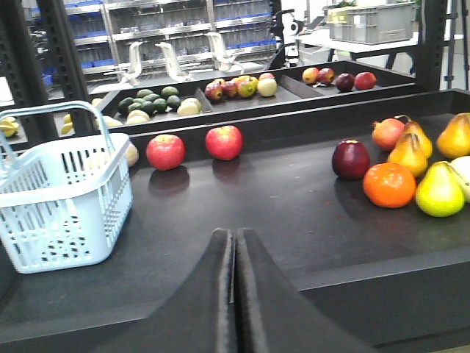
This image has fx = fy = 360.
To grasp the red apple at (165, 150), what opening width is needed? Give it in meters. 0.099 meters
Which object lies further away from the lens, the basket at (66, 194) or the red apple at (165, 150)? the red apple
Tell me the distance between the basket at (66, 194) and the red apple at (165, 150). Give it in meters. 0.415 meters
